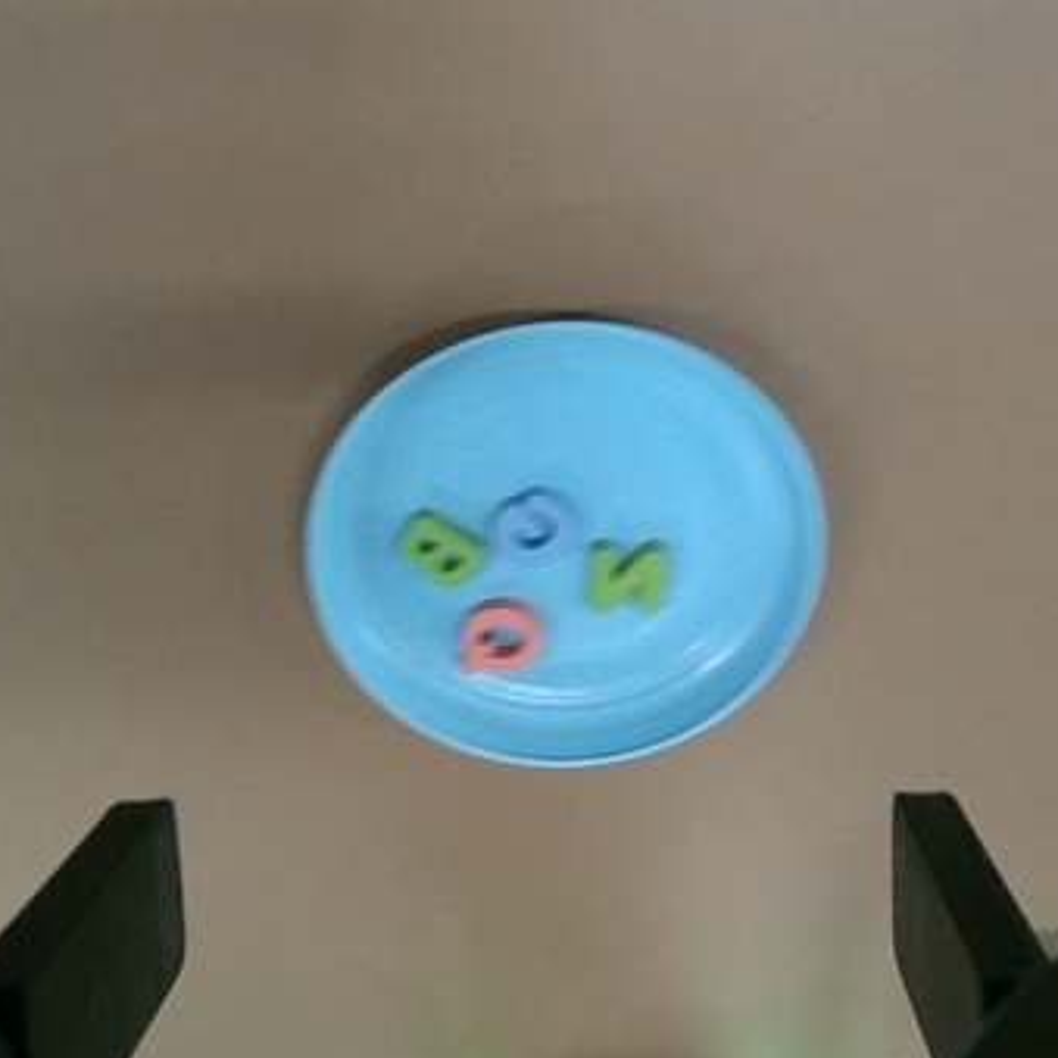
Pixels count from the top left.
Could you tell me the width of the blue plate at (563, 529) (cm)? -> About 19.9 cm.
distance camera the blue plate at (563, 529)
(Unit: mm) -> About 479 mm.
